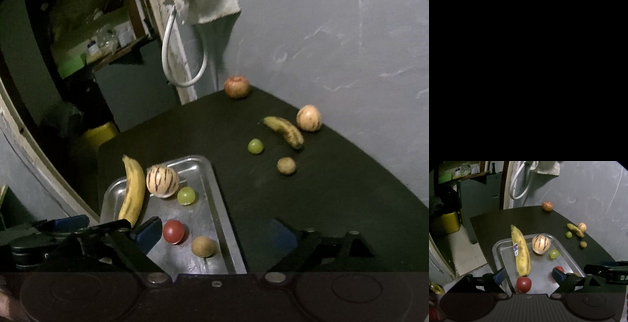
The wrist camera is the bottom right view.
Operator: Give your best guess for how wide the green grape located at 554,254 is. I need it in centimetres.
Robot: approx. 3.2 cm
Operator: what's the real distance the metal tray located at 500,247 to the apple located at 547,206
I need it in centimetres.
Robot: approx. 36.0 cm
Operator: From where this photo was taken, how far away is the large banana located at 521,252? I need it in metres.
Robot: approx. 0.212 m
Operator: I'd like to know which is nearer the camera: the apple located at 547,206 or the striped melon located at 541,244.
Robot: the striped melon
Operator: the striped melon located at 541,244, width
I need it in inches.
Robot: approx. 1.9 in
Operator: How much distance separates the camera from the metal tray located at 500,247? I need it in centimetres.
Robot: approx. 24.2 cm
